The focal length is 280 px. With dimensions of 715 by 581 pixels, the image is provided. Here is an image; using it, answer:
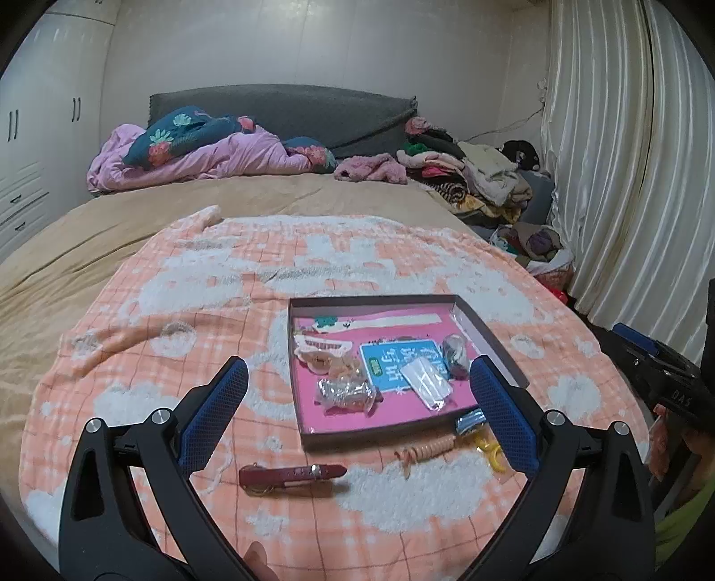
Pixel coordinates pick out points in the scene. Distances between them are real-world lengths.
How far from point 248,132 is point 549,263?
2.00 m

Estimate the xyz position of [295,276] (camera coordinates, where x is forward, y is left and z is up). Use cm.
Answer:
(52.5, 11.9, 1.6)

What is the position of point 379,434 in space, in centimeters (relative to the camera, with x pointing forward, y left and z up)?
(25.4, -2.4, -15.5)

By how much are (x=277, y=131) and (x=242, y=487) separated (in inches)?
80.61

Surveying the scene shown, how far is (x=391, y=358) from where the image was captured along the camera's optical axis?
373mm

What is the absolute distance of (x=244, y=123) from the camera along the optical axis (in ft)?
4.82

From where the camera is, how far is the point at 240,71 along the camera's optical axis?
1541 millimetres

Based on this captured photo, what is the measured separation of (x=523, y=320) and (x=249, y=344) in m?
0.52

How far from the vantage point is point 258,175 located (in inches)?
52.61

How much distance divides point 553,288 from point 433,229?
103.7 cm

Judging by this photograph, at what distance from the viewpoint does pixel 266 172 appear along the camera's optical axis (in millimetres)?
1336

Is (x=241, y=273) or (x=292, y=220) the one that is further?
(x=292, y=220)

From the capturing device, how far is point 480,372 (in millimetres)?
100

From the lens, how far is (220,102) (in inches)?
60.34

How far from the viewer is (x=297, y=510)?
0.19 meters

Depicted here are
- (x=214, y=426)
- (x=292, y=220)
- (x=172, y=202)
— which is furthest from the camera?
(x=172, y=202)

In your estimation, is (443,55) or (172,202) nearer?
(172,202)

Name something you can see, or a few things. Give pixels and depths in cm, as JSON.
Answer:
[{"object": "peach coil", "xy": [427, 449], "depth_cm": 25.3}, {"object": "blue card", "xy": [400, 361], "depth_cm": 37.0}, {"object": "blanket", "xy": [179, 291], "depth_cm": 42.9}, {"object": "dark red strap", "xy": [293, 473], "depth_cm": 19.4}, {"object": "shallow box tray", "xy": [380, 301], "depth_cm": 45.2}]
